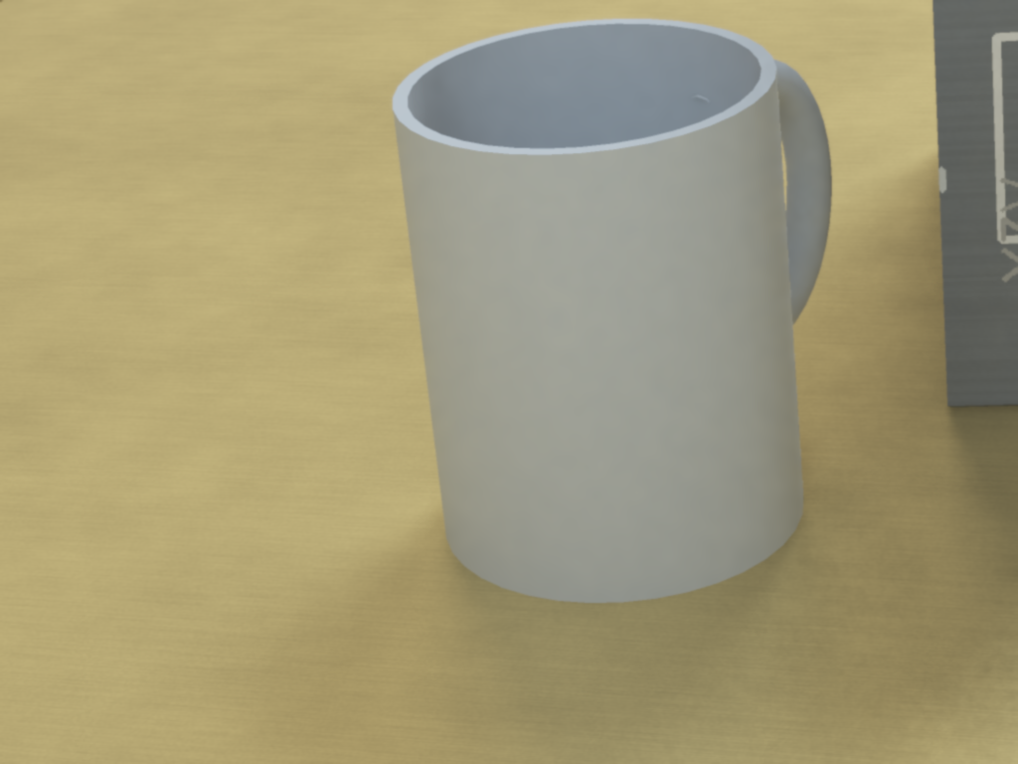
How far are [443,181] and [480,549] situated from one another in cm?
8.2

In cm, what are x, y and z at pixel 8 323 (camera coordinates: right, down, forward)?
(-12.8, -1.5, 73.3)

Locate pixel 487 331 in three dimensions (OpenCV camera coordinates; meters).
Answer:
(-0.004, -0.010, 0.557)

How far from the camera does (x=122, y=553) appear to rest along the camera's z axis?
0.615m

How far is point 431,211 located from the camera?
0.556 m

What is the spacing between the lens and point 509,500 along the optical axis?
0.573 m

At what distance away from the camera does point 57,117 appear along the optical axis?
0.872 m

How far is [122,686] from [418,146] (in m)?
0.122

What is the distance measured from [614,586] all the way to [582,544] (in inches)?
0.45

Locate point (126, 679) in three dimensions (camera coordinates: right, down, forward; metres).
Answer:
(-0.076, 0.059, 0.567)

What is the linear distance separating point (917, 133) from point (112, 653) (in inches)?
12.27

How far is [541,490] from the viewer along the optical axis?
56.7 centimetres

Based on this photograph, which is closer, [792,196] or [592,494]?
[592,494]

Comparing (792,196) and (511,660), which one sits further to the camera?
(792,196)

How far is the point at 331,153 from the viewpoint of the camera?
2.691 feet

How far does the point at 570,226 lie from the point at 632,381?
1.37 inches

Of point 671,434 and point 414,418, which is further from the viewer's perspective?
point 414,418

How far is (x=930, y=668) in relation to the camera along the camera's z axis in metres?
0.541

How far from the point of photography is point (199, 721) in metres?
0.550

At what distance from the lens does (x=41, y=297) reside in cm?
74.6
